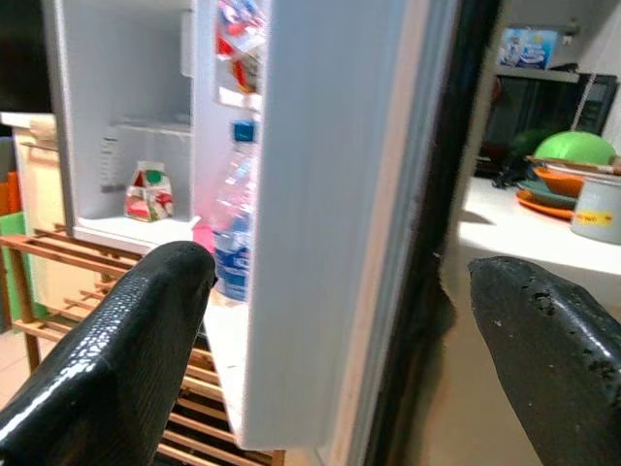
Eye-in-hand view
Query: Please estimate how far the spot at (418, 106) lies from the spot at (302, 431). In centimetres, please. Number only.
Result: 23.4
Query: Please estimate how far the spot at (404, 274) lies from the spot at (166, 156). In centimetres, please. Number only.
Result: 66.9
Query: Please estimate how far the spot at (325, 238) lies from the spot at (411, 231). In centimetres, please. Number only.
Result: 5.3
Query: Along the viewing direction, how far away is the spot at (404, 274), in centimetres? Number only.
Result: 22.4
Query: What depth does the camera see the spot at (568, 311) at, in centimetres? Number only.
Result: 6.8
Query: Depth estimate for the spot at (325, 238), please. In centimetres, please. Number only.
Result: 24.0
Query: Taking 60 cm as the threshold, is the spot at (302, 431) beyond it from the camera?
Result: Nope.
